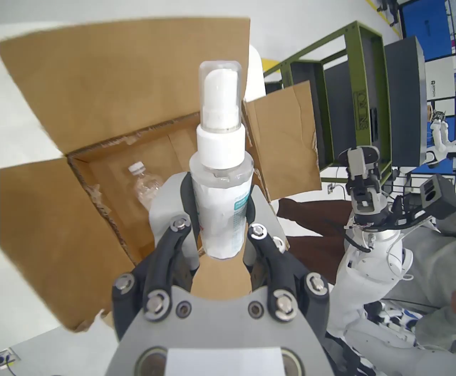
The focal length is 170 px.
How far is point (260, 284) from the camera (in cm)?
7.6
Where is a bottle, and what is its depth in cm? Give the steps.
Location: (144, 187)
Opposite edges: (135, 191), (155, 175)
Size in pixels = √((155 - 135)² + (191 - 175)²) = 26 px
Real size ≈ 5.8 cm
Depth = focal length · real size / size in pixels = 170 · 5.8 / 26 = 37.9 cm
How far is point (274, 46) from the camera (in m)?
1.416
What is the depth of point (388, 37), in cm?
318.8
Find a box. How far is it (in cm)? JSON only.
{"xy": [107, 89], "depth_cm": 18.7}
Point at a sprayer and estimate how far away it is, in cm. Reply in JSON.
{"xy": [219, 160], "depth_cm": 9.3}
